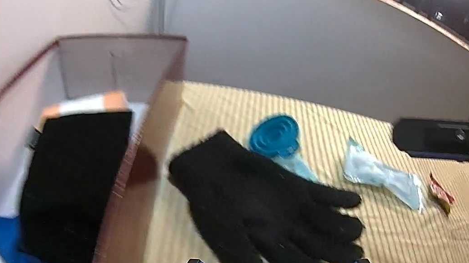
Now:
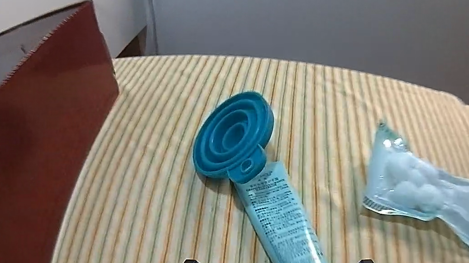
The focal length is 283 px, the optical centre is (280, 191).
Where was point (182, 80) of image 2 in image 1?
[225, 104]
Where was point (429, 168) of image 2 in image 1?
[378, 162]
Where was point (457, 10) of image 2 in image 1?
[403, 61]
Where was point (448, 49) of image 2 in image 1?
[394, 92]
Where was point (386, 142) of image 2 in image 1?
[352, 147]
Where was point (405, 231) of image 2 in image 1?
[366, 191]
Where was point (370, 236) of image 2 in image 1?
hidden
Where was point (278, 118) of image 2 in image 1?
hidden
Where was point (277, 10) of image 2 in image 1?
[263, 57]
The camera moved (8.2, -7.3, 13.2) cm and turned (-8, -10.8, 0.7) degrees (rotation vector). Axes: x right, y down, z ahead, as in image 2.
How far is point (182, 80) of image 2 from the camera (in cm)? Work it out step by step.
In image 1: (225, 104)
Lens distortion: too large to triangulate
Depth ≈ 23.2 cm
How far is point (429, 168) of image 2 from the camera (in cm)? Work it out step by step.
In image 1: (378, 162)
Lens distortion: too large to triangulate
Depth ≈ 18.8 cm
